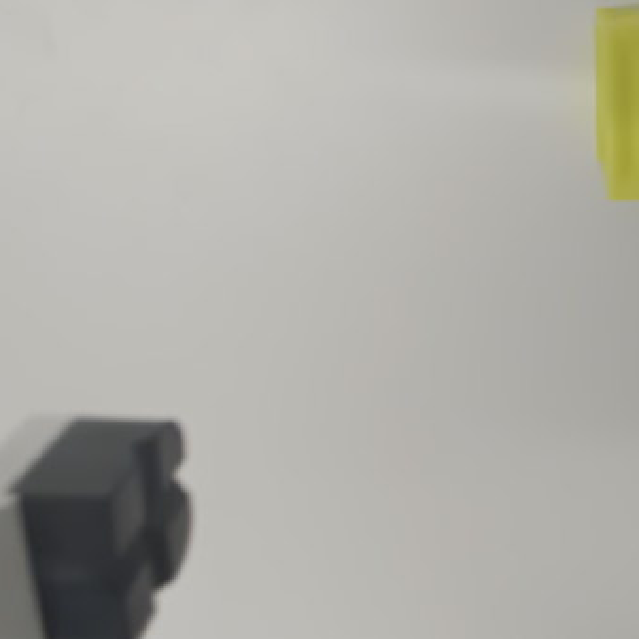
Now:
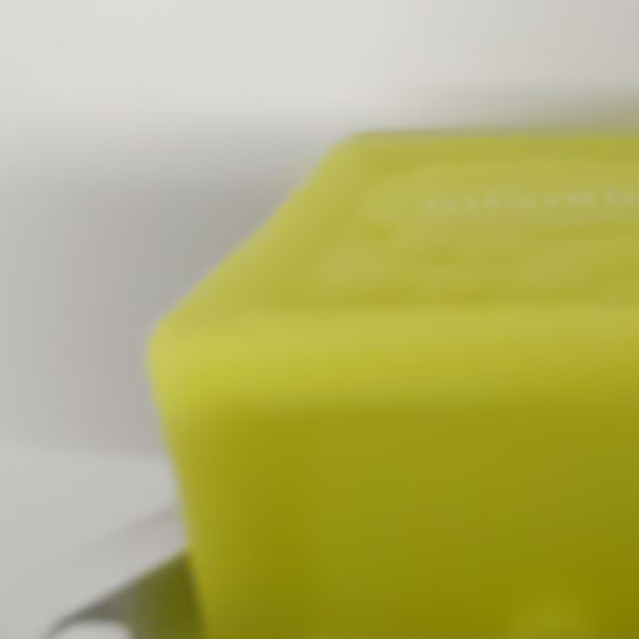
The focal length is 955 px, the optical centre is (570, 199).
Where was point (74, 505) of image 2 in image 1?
[484, 151]
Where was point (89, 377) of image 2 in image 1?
[495, 97]
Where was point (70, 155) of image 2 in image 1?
[498, 11]
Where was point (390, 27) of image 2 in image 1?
out of view
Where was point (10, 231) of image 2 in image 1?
[473, 40]
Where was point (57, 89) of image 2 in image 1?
out of view
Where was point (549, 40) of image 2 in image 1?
out of view
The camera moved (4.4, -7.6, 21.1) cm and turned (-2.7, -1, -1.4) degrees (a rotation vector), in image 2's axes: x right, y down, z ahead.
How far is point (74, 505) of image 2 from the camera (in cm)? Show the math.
Same point in image 1: (484, 151)
Lens distortion: small
Without the rotation = (484, 151) rotated by (2.7, 1, 1.4) degrees = (502, 104)
Parallax in x = 502 - 74 = 428 px
Pixels from centre = 502 - 570 = -68 px
Depth = (focal length × move right - pixels from centre × move ahead) / parallax = (955 × 4.4 - (-68) × 21.1) / 428 = (4202 - (-1434.8)) / 428 = 5636.8 / 428 = 13.2 cm
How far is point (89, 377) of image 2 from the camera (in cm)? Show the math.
Same point in image 1: (495, 97)
Lens distortion: small
Without the rotation = (495, 97) rotated by (2.7, 1, 1.4) degrees = (514, 50)
Parallax in x = 514 - 89 = 425 px
Pixels from centre = 514 - 570 = -56 px
Depth = (focal length × move right - pixels from centre × move ahead) / parallax = (955 × 4.4 - (-56) × 21.1) / 425 = (4202 - (-1181.6)) / 425 = 5383.6 / 425 = 12.7 cm
